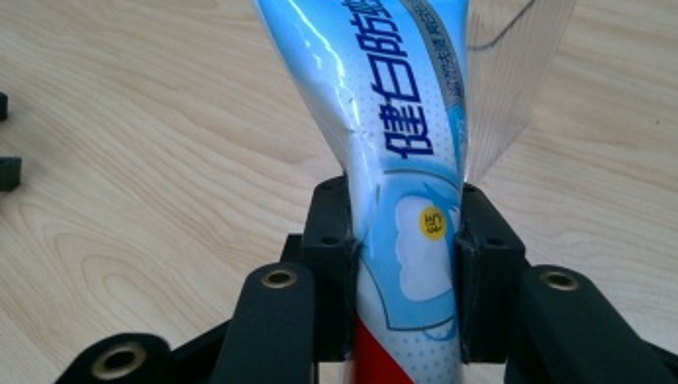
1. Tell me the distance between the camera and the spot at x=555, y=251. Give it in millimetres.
about 209 millimetres
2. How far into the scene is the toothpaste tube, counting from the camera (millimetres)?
about 86 millimetres
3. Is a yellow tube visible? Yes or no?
no
